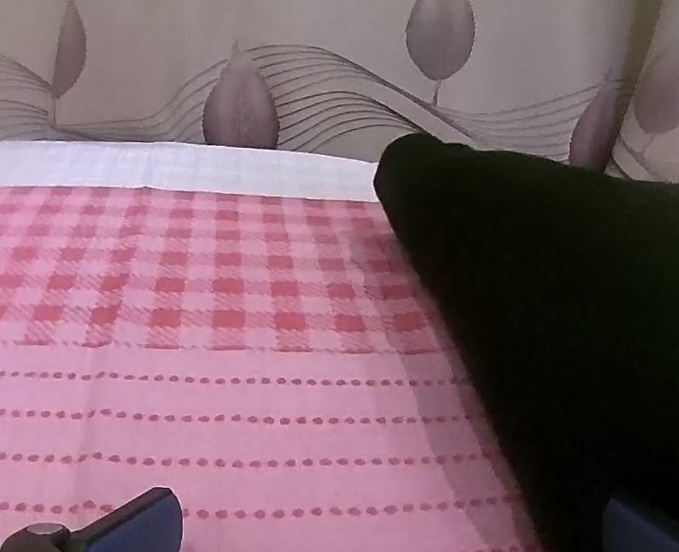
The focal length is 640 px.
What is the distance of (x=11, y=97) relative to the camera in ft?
1.38

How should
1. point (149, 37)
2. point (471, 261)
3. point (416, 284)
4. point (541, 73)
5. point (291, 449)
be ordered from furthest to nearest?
point (541, 73) → point (149, 37) → point (416, 284) → point (471, 261) → point (291, 449)

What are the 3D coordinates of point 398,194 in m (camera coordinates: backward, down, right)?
(-0.315, -0.041, 0.029)

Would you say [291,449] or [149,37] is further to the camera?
[149,37]

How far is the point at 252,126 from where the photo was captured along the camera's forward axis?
45.9cm

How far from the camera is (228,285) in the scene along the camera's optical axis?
0.28 meters

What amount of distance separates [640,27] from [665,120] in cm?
7.8

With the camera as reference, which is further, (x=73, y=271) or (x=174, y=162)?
(x=174, y=162)

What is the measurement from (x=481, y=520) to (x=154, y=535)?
10.3 cm

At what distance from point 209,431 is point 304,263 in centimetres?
12.9

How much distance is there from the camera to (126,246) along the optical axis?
0.30m

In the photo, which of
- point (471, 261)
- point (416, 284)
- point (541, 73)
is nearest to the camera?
point (471, 261)

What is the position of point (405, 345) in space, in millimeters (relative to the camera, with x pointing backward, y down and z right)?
(-261, 29, 27)

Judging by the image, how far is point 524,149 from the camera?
0.49 metres

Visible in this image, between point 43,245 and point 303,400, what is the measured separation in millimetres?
166

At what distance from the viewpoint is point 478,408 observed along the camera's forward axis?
0.758ft

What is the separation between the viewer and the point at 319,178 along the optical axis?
1.380 ft

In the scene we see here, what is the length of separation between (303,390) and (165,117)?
0.29m

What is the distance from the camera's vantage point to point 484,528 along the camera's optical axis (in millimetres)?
177

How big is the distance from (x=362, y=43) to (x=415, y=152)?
0.17m

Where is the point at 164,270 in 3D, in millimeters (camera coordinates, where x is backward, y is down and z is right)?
(-288, -4, -81)

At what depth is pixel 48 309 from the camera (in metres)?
0.25
